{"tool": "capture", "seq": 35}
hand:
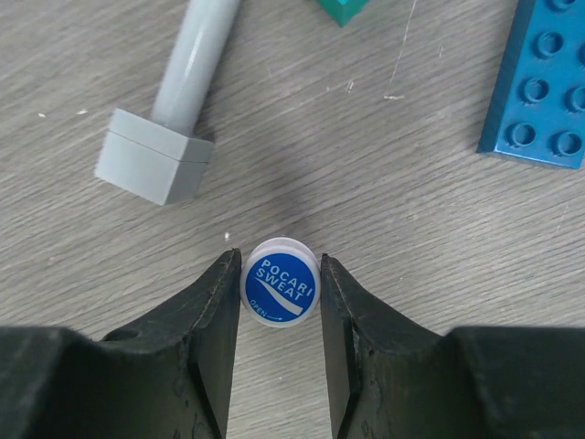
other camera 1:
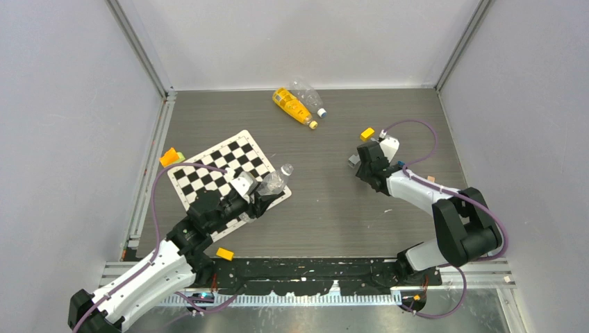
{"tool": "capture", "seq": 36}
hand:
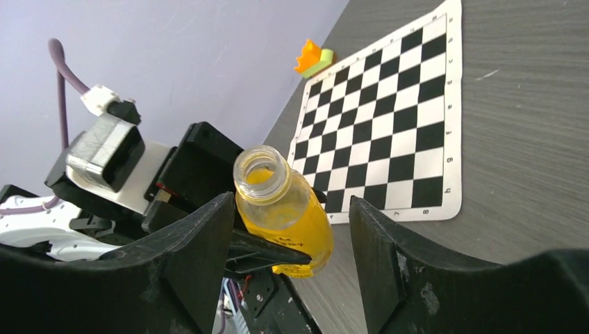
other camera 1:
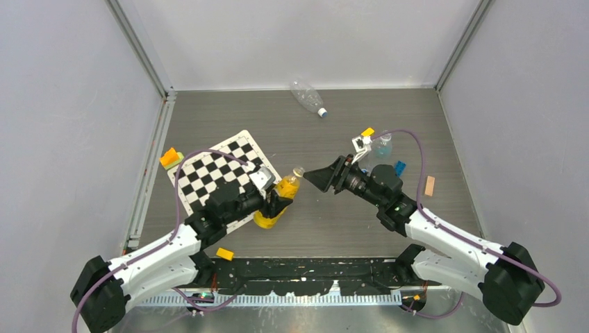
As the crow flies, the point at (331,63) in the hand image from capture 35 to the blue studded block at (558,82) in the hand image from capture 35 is 0.09 m.
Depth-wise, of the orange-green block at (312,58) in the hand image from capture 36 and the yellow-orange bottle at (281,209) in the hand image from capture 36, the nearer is the yellow-orange bottle.
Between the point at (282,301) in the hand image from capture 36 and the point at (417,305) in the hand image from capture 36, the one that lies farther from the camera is the point at (282,301) in the hand image from capture 36.
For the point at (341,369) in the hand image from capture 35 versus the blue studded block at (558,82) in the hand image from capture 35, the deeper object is the blue studded block at (558,82) in the hand image from capture 35.
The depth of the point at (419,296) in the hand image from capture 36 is 0.06 m.
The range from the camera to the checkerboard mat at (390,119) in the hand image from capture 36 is 0.44 m.
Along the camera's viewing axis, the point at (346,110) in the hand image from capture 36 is 0.52 m out.
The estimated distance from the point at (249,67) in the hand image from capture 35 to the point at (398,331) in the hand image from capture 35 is 0.14 m.
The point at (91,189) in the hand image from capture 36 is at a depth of 0.21 m.
